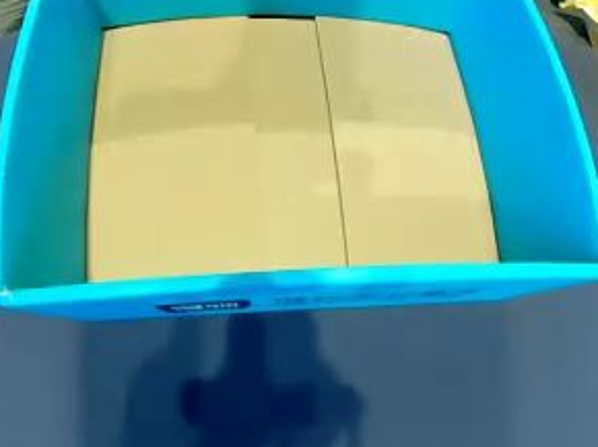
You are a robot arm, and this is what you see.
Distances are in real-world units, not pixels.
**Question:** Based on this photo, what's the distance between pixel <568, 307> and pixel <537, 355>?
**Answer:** My estimate is 63 mm.

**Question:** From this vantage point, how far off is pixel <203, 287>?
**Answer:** Around 199 mm.

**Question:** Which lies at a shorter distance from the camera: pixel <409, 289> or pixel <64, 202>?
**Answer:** Pixel <409, 289> is the nearer one.

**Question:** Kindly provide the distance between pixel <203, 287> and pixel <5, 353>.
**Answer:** They're about 244 mm apart.

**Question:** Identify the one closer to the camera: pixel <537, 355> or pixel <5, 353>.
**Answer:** Pixel <5, 353>, by the look of it.

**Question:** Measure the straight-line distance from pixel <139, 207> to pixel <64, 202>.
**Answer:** Around 67 mm, point to point.

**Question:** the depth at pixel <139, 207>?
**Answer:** About 345 mm.

